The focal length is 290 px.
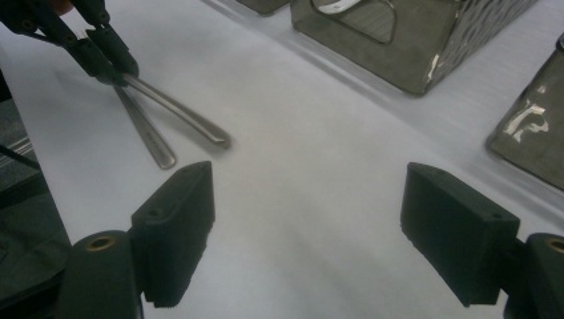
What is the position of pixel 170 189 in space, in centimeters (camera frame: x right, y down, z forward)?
(-3.0, 0.8, 7.9)

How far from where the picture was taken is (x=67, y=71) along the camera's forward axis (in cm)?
28.5

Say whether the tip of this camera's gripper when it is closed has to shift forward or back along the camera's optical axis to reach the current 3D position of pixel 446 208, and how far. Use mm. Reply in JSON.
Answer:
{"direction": "back", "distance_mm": 34}

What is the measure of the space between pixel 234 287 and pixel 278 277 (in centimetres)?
2.5

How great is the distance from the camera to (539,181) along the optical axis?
0.177m

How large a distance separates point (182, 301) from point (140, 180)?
0.299 ft

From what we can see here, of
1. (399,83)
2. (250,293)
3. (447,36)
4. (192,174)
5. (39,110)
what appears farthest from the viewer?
(39,110)

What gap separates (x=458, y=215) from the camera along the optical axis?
0.074 m

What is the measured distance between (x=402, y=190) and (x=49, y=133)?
0.278 m

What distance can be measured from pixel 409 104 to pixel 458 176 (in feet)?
0.218

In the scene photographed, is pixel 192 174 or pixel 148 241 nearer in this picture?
pixel 148 241

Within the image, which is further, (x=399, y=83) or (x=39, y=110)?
(x=39, y=110)

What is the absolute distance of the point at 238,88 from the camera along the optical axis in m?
0.249

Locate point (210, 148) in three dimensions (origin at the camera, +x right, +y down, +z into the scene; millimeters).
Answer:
(-52, -8, 215)

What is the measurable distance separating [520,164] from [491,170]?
16 mm

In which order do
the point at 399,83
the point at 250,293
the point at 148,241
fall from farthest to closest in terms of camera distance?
the point at 399,83 → the point at 250,293 → the point at 148,241

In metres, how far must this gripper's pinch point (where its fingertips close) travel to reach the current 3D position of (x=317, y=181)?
0.080

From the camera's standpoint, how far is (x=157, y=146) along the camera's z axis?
218 mm

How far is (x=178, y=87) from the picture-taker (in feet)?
0.841

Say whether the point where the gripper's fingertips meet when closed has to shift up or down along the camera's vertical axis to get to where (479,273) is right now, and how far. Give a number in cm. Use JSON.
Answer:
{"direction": "down", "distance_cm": 2.1}

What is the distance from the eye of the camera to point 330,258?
16.2 cm

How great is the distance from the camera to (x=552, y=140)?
156 millimetres

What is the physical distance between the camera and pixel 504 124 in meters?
0.174

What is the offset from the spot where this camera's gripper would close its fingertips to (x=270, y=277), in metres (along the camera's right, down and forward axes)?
(-0.015, 0.059, 0.047)

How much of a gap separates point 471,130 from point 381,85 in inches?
2.91

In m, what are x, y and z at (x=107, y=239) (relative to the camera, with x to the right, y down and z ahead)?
(-0.039, 0.018, 0.065)

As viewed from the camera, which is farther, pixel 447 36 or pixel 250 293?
pixel 447 36
